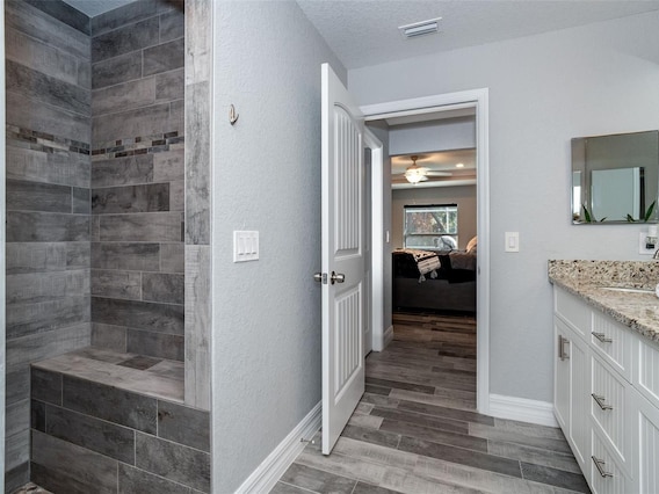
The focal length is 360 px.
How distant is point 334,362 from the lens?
6.30ft

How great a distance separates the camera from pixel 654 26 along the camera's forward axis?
6.58 ft

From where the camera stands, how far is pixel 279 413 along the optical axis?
1.75 metres

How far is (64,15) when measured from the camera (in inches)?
77.6

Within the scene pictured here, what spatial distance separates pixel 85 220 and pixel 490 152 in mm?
2527

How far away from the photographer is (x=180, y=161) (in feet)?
6.28

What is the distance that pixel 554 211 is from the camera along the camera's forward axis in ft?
7.17

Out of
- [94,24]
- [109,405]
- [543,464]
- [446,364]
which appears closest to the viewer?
[109,405]

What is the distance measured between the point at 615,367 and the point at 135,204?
2.32 m

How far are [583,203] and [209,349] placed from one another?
2198mm

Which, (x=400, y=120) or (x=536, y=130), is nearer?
(x=536, y=130)

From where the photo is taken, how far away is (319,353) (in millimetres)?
2269

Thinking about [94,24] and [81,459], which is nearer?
[81,459]

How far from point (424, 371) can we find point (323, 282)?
5.67ft

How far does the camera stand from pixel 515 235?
7.40 ft

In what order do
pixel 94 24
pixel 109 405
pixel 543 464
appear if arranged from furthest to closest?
pixel 94 24, pixel 543 464, pixel 109 405

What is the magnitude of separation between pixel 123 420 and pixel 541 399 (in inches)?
90.7

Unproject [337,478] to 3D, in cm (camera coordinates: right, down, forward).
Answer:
(3, 110, 169)

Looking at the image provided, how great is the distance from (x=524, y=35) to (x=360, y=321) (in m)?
2.08

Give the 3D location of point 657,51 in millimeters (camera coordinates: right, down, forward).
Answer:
(1817, -1085, 2009)

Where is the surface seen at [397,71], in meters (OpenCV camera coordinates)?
(0.48, -1.24, 2.53)

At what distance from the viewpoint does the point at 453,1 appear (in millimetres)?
1899

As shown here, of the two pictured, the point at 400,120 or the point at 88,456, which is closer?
the point at 88,456
